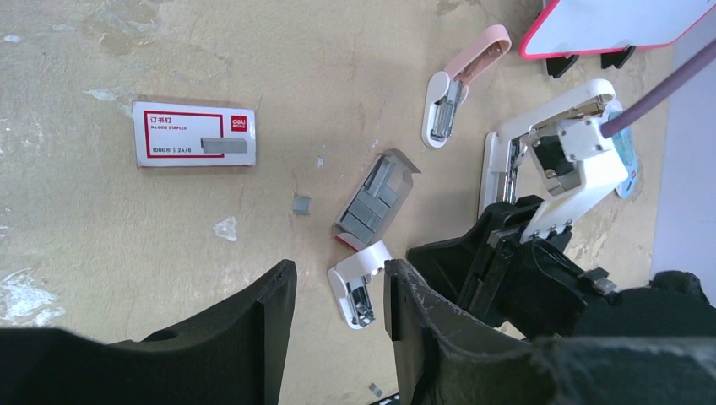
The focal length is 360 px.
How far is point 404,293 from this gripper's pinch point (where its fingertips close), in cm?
4.8

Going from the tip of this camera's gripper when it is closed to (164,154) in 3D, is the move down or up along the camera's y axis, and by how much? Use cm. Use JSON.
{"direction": "up", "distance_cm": 5.5}

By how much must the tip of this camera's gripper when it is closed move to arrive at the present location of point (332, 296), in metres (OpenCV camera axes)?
(-0.018, 0.051, 0.155)

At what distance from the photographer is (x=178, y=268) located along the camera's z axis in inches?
9.26

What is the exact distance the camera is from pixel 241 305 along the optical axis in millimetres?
92

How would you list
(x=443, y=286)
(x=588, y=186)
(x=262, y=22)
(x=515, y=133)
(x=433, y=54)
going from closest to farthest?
(x=588, y=186)
(x=262, y=22)
(x=443, y=286)
(x=433, y=54)
(x=515, y=133)

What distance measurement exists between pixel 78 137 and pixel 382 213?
8.39 inches

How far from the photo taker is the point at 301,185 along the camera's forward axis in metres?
0.28

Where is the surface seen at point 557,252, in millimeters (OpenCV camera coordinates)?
(127, 31, 236)

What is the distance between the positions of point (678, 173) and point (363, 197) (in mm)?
659

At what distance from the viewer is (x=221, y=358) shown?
0.07 meters

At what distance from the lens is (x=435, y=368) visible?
62 millimetres

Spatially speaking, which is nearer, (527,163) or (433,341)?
(433,341)

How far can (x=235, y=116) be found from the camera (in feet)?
0.75

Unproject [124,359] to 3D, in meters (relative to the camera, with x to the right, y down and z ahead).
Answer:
(-0.028, 0.018, 0.042)

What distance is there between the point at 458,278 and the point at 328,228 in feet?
0.36

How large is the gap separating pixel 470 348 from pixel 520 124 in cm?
33.5

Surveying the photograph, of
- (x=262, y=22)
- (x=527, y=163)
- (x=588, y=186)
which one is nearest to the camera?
(x=588, y=186)

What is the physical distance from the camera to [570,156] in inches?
7.77

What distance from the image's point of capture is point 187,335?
0.232ft

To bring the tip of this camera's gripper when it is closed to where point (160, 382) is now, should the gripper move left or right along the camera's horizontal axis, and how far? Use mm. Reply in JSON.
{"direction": "left", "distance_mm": 19}

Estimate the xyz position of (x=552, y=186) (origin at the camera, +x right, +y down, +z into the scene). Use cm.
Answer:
(11.1, -1.1, 21.2)

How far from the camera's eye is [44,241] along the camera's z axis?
197 millimetres

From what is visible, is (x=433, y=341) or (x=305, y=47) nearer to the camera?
(x=433, y=341)

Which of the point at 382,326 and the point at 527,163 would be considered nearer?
the point at 382,326

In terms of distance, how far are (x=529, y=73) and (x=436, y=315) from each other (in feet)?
1.36

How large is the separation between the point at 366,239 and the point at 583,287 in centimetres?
16.0
